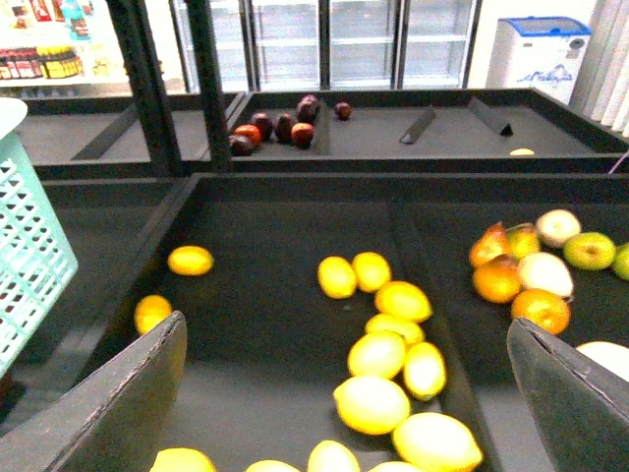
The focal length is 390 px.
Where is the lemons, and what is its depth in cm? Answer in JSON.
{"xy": [372, 403], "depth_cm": 46.2}
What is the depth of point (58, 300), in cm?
59.4
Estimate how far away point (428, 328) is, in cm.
59.7
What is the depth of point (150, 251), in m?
0.693
